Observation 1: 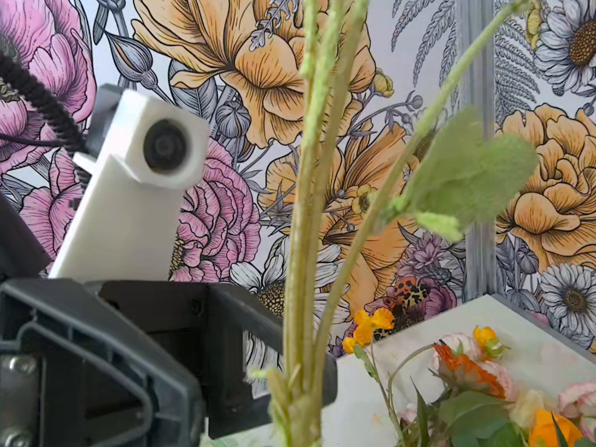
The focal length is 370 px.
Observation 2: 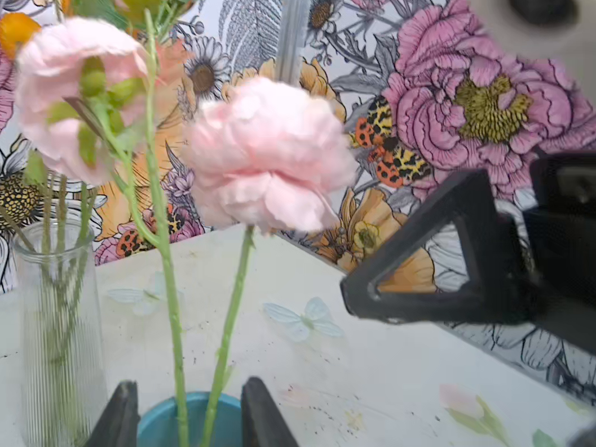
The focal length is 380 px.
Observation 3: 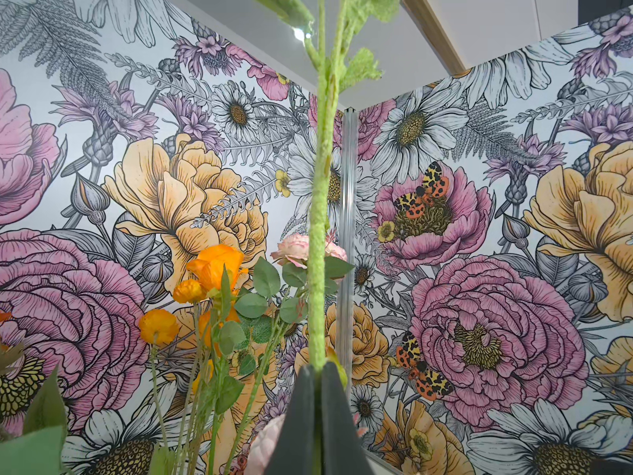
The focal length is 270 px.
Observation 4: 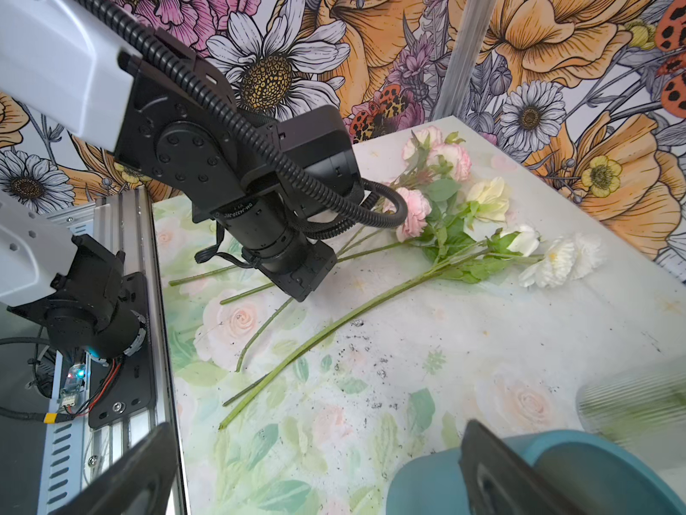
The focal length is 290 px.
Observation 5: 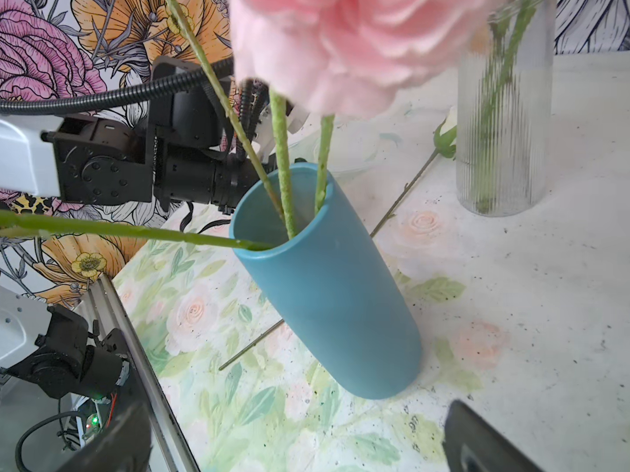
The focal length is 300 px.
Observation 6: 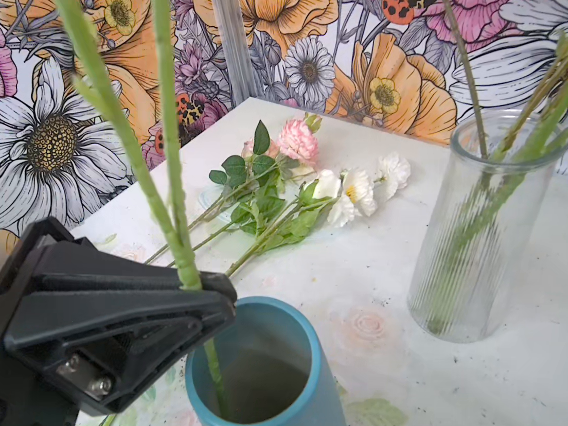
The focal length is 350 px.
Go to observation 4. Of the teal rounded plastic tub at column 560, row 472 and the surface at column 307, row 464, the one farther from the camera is the surface at column 307, row 464.
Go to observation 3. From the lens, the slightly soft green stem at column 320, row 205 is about 10.9cm away.
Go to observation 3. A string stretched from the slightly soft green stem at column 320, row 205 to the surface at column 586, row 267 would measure 64.6cm.
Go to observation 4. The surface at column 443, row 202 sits 47.4cm from the camera.
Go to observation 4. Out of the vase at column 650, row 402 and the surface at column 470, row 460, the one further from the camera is the vase at column 650, row 402.
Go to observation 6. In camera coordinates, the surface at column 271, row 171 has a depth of 59.3cm.
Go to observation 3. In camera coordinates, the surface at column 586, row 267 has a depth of 50.0cm.
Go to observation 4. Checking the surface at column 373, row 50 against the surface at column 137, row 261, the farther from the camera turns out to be the surface at column 373, row 50.
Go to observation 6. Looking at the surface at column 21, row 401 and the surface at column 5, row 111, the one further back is the surface at column 5, row 111.
